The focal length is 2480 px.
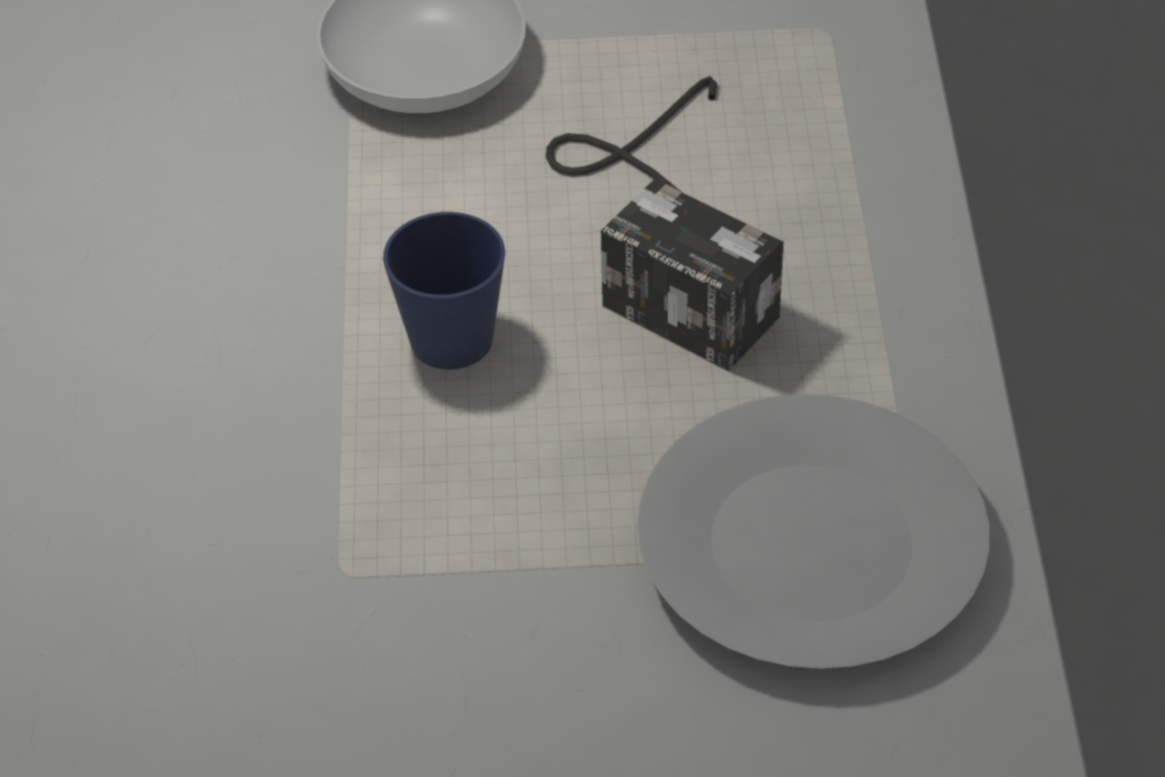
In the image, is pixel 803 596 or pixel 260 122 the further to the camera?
pixel 260 122

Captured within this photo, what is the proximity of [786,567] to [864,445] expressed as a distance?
0.12 meters

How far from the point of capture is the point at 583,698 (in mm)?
1611

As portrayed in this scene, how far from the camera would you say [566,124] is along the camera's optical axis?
1.99m

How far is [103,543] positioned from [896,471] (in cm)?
55.1

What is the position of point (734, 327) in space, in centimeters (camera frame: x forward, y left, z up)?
(177.1, -10.8, 4.4)

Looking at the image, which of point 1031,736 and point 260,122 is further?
point 260,122

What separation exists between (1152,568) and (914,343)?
74.3cm

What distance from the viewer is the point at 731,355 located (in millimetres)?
1790

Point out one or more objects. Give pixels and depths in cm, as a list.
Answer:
- plate (813, 530): 169.5 cm
- bowl (420, 49): 204.4 cm

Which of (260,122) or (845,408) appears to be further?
(260,122)

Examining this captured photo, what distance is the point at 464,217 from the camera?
1.79 meters

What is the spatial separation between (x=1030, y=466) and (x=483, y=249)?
935 mm

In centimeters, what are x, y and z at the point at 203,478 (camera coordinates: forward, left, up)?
(174.4, 26.7, -6.3)

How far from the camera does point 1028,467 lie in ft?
8.35

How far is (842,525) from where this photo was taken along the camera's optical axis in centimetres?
169.8

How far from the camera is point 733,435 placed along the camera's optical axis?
5.706 ft

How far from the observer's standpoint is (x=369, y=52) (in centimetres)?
203.9
